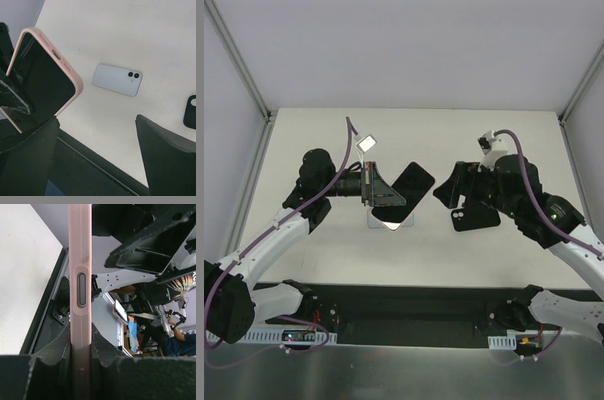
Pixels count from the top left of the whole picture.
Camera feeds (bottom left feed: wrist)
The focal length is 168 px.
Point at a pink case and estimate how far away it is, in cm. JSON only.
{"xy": [81, 252], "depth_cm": 8.9}
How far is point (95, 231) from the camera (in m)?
0.23
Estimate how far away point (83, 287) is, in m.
0.09
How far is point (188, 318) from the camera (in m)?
3.77
